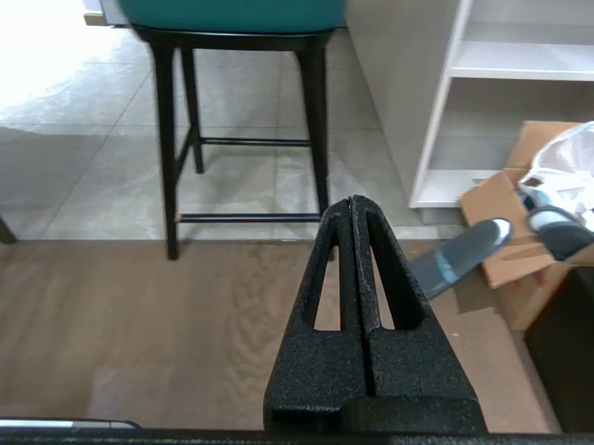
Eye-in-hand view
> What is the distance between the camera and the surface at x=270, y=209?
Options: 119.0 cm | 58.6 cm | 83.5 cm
119.0 cm
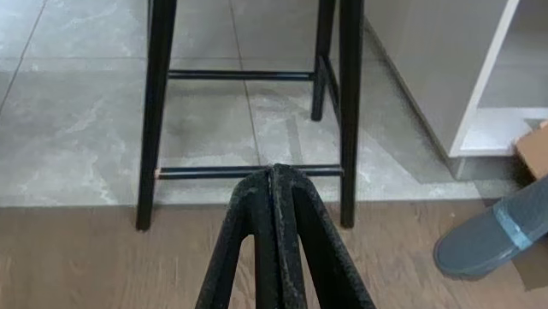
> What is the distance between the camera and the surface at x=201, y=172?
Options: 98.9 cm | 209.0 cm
98.9 cm
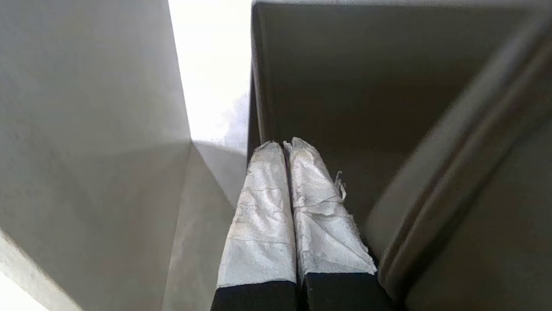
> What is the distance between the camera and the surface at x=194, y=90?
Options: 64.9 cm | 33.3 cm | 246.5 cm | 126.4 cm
126.4 cm
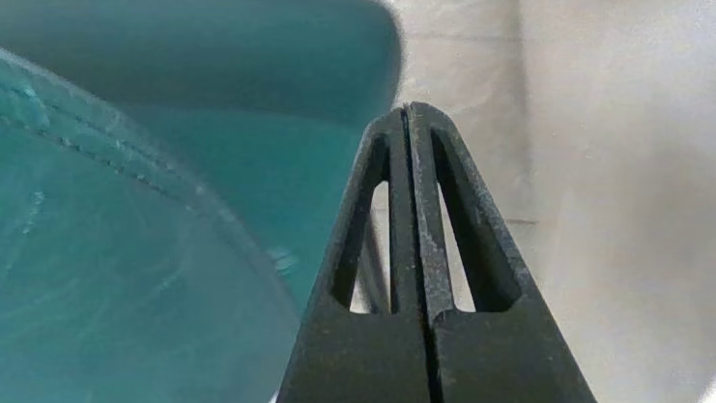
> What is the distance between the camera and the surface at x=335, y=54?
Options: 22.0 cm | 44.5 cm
44.5 cm
